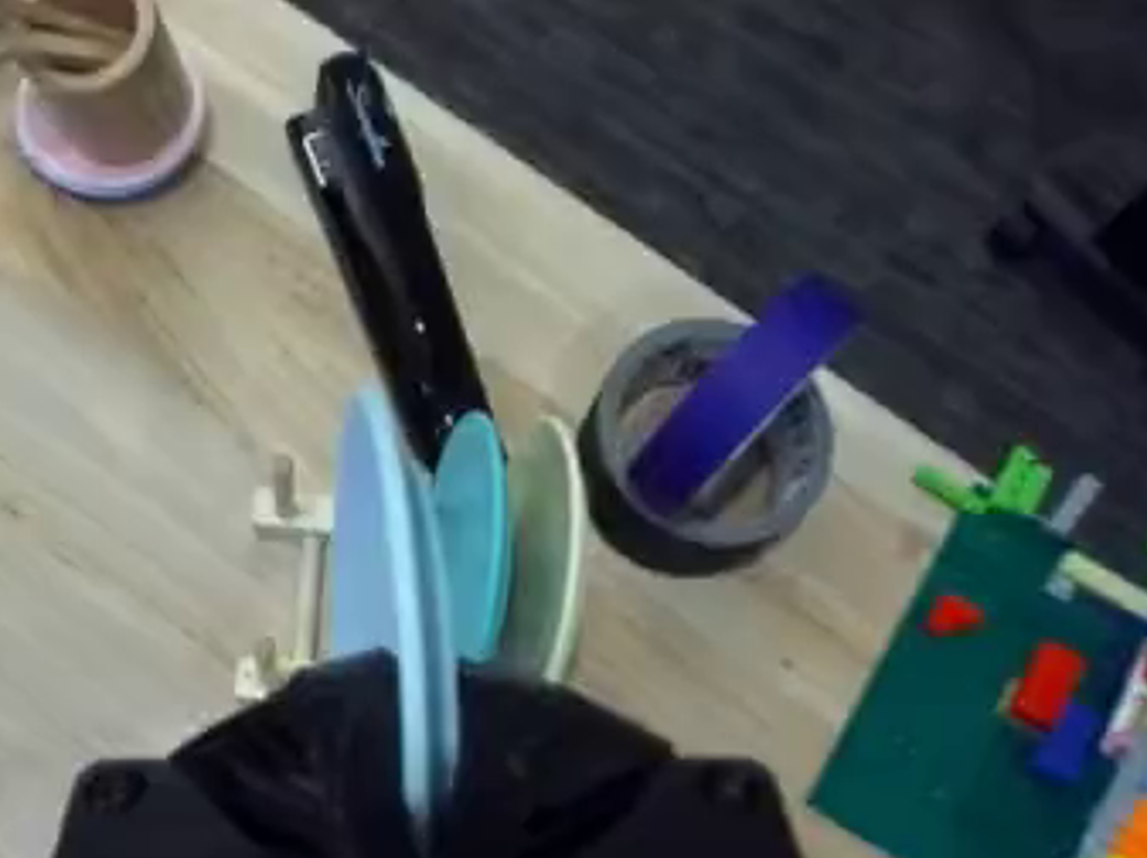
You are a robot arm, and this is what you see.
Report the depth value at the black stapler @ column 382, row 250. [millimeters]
481 mm
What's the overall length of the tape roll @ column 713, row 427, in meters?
0.095 m
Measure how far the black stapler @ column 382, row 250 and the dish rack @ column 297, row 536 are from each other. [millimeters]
116 mm
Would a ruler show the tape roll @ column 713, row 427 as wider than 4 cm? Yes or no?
no
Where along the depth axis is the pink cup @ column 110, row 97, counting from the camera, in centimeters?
48.3 cm
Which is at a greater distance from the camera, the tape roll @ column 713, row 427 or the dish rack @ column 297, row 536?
the dish rack
